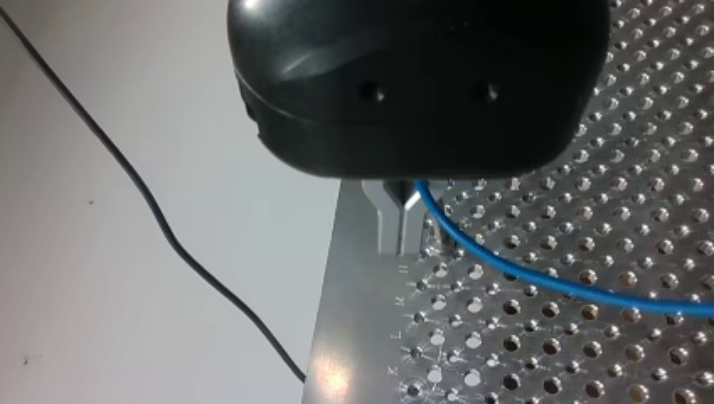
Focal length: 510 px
Measured from the camera, the spot at (x=681, y=36) is 34 centimetres away.
The distance between the lens and the spot at (x=22, y=128) is 128 centimetres.
Relative to the camera, the spot at (x=671, y=145) sits at a depth of 31 centimetres.
